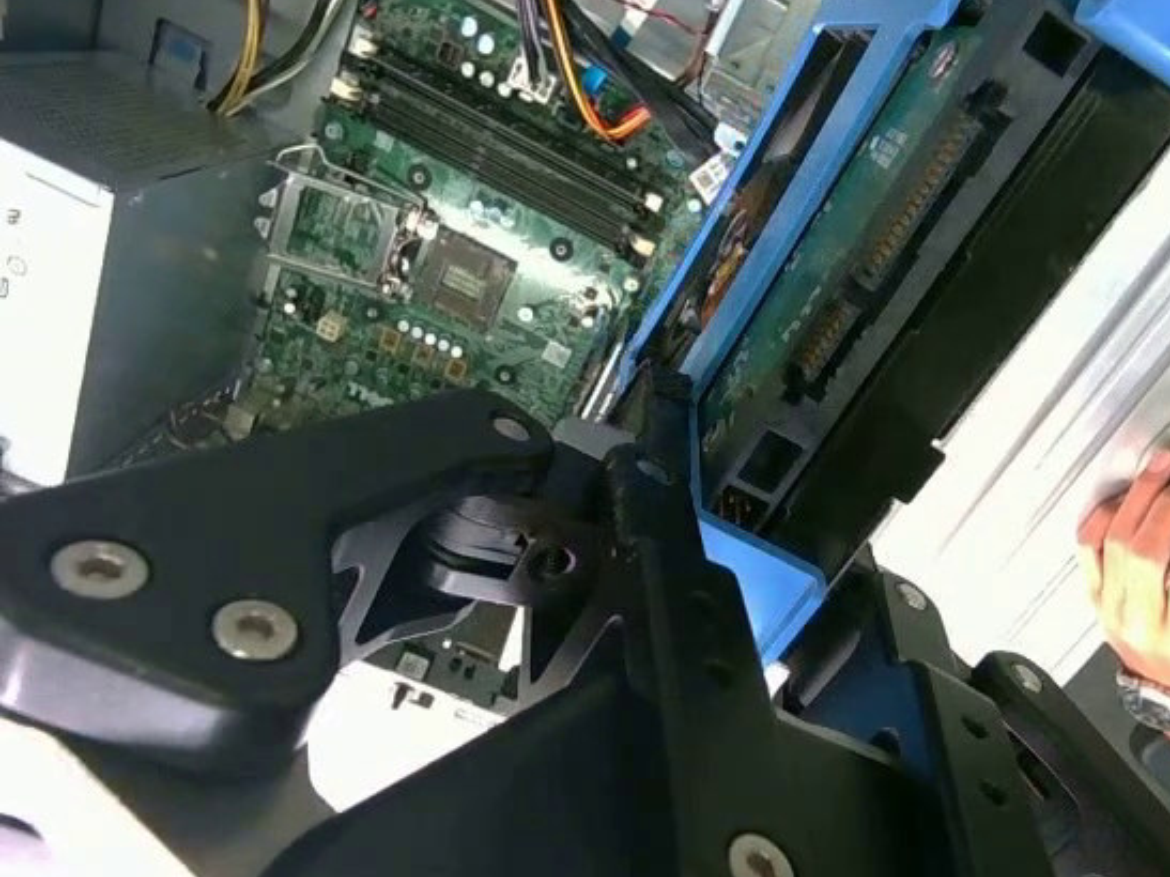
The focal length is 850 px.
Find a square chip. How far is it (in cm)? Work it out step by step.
Pixel: (463, 281)
Endpoints: (427, 261), (501, 298)
Size in pixels = √((501 - 427)² + (298 - 261)²) = 83 px
Physical size ≈ 4.1 cm
Depth = focal length × physical size / size in pixels = 850 × 4.1 / 83 = 42.0 cm
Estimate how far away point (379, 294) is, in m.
0.429
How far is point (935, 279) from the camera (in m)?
0.115
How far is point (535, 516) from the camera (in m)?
0.115
